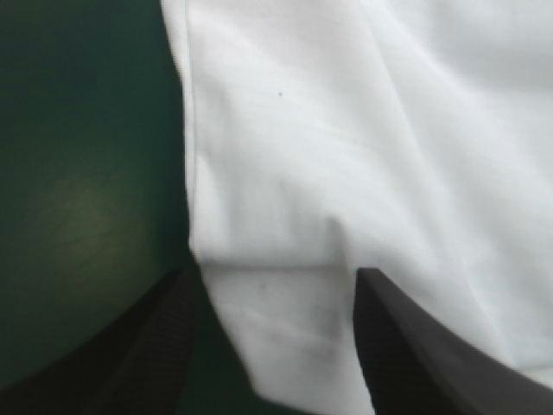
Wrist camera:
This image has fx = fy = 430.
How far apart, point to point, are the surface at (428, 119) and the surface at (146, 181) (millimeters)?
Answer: 95 mm
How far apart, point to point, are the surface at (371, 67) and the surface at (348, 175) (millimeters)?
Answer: 35 mm
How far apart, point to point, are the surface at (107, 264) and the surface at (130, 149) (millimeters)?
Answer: 41 mm
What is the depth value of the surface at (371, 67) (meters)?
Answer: 0.137 m
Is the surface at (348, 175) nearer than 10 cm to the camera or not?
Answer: no
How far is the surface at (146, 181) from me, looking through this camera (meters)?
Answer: 0.143 m
